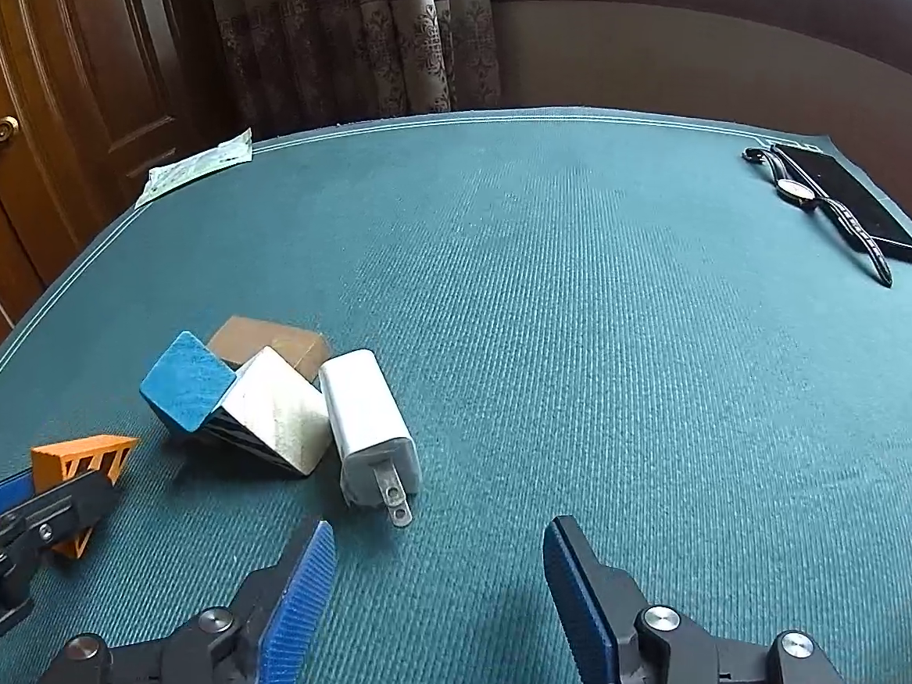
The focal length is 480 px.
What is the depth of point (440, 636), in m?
0.125
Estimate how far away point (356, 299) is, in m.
0.234
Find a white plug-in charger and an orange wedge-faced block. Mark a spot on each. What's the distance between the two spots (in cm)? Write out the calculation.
White plug-in charger: at (371, 435), depth: about 13.7 cm
Orange wedge-faced block: at (55, 463), depth: about 13.4 cm
Gap in the image plane: about 12.3 cm
Depth gap = 13.7 - 13.4 = 0.3 cm
Straight-line distance = sqrt(gap in the image plane^2 + depth gap^2) = sqrt(12.3^2 + 0.3^2) = 12.3 cm
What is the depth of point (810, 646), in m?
0.059
